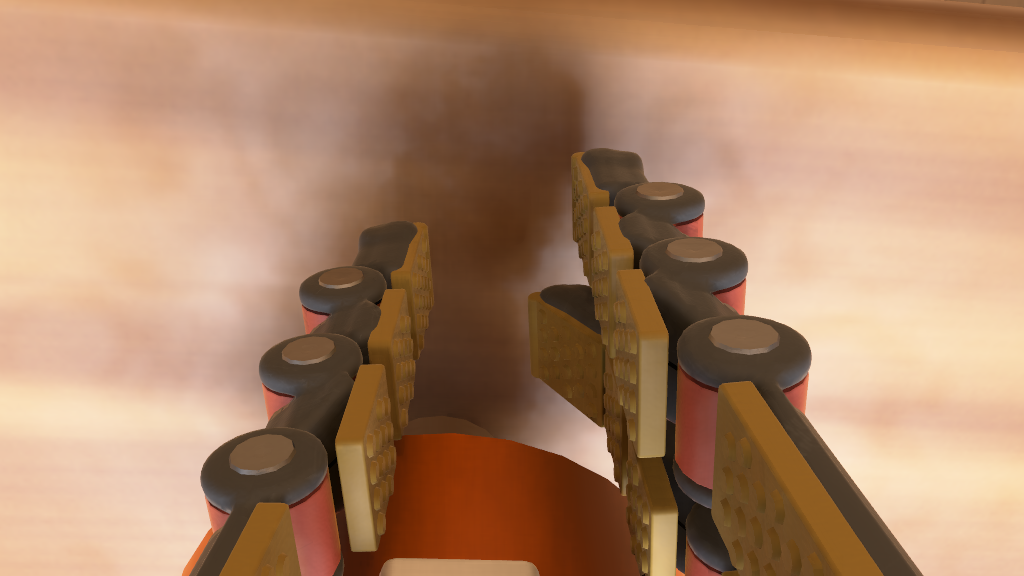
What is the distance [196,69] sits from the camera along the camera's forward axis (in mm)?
180

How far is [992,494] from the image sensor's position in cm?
24.0

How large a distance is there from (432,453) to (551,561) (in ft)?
0.095

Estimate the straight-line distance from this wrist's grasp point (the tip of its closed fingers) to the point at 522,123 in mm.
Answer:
42

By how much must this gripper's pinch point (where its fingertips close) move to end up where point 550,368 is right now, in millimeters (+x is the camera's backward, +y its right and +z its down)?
(-9, 9, 13)

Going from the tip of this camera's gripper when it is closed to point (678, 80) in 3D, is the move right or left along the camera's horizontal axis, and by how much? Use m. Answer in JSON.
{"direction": "right", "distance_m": 0.036}

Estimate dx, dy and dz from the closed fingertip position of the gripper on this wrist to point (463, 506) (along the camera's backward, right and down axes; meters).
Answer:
(0.032, -0.006, 0.031)

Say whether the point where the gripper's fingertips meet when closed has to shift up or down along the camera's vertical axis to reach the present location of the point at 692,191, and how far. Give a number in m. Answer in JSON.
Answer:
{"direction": "up", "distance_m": 0.018}

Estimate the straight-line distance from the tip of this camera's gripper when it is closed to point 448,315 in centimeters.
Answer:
4.0

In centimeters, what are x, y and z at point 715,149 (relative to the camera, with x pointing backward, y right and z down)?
(-19.4, 4.3, -3.0)

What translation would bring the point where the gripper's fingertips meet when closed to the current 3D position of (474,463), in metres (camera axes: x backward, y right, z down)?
(0.021, -0.004, 0.026)

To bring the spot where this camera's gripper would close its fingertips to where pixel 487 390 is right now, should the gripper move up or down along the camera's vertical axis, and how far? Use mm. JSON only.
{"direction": "down", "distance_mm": 22}

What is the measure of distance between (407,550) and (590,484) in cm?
3.9

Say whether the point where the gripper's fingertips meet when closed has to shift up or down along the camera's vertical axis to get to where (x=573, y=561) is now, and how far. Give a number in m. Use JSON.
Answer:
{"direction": "down", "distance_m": 0.038}

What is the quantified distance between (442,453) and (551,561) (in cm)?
2.8

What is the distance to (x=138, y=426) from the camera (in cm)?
21.3

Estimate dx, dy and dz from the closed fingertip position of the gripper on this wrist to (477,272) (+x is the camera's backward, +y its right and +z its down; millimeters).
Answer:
(-34, -6, -6)

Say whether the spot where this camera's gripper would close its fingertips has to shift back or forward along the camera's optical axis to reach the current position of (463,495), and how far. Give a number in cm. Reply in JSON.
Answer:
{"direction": "back", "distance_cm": 2.9}

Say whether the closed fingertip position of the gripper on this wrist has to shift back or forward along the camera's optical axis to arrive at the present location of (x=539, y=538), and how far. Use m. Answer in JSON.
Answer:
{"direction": "back", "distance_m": 0.034}

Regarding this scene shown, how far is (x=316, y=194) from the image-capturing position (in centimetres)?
19.2
